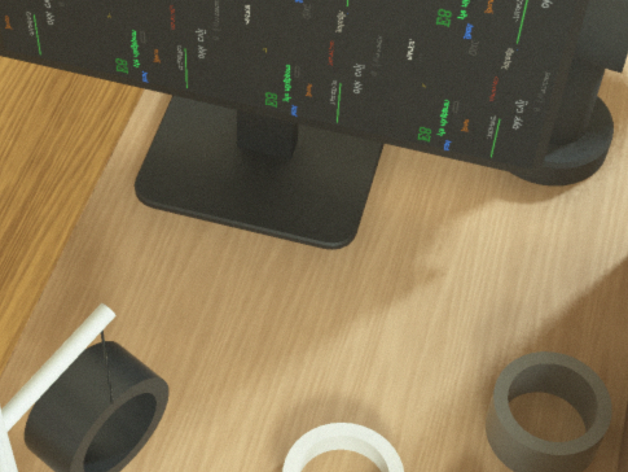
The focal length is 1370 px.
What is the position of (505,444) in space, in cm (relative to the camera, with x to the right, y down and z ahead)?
(16.0, 17.4, 114.3)

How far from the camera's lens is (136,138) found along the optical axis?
136.5 cm

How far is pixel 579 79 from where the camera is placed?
49.76 inches

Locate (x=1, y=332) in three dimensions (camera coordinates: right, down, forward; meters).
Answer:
(-0.500, 0.154, 2.195)

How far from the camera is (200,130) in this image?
1.36 meters

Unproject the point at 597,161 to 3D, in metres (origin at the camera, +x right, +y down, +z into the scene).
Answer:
(0.277, -0.073, 1.342)

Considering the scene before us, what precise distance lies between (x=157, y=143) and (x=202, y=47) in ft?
0.48

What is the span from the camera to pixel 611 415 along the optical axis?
47.15 inches

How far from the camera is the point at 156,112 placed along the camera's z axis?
1387mm

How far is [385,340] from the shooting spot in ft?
4.05

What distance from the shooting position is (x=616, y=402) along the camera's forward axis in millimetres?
1206

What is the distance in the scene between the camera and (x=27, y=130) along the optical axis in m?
2.45

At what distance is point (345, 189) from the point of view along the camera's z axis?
132.4cm
